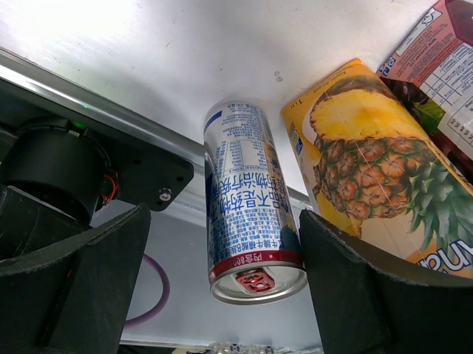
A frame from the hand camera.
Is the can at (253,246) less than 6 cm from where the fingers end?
Yes
